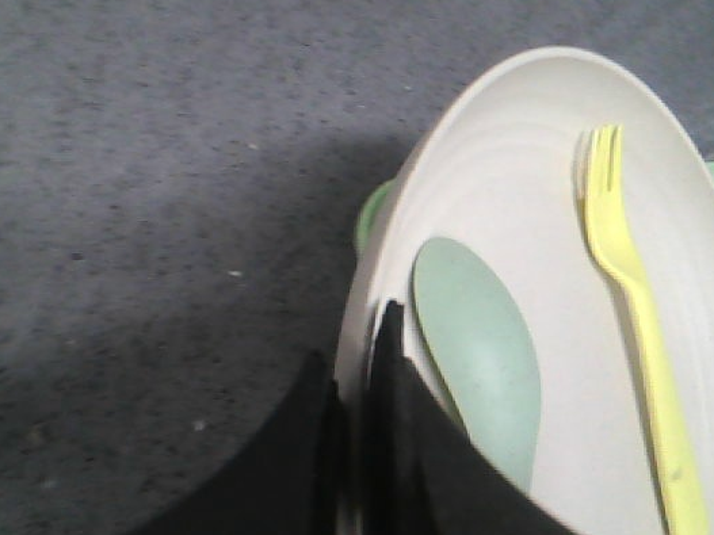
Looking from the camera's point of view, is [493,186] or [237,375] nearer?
[493,186]

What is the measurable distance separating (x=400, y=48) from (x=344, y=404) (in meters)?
0.29

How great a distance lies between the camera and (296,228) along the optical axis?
0.990 feet

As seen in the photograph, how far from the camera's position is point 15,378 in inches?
9.14

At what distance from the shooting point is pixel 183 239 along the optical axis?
27.6 cm

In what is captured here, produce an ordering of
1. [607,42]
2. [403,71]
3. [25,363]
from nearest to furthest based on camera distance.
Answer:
[25,363] → [403,71] → [607,42]

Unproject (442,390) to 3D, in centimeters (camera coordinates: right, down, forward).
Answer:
(2.4, 3.5, 18.8)

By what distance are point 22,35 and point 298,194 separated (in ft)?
0.43

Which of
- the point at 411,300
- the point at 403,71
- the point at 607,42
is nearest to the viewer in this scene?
the point at 411,300

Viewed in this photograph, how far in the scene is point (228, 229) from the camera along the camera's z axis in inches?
11.27

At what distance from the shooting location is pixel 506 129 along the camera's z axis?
21.2 cm

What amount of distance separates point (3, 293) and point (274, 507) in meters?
0.20

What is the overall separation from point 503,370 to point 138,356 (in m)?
0.14

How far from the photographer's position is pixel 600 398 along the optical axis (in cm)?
23.4

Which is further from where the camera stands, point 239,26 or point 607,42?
point 607,42

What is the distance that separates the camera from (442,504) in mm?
74

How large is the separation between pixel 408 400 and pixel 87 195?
20.3 cm

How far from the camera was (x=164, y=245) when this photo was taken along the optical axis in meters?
0.27

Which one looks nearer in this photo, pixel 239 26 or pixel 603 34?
pixel 239 26

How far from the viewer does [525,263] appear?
0.22 metres

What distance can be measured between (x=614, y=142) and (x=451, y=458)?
0.19m

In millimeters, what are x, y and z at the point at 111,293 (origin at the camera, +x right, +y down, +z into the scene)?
(-93, 10, 256)

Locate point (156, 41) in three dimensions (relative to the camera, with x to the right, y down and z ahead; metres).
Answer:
(-0.091, -0.102, 0.301)
